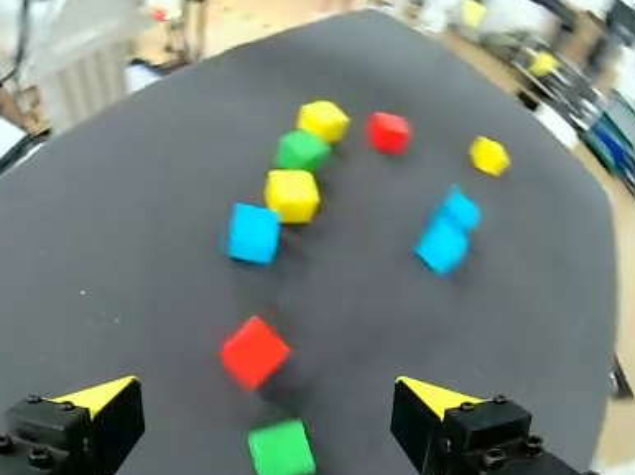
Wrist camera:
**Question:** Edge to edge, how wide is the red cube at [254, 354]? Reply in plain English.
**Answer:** The red cube at [254, 354]: about 3.6 centimeters.

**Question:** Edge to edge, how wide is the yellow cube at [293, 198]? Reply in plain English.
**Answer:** The yellow cube at [293, 198]: about 4.0 centimeters.

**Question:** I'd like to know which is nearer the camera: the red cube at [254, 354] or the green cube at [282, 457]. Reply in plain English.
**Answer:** The closer one is the green cube.

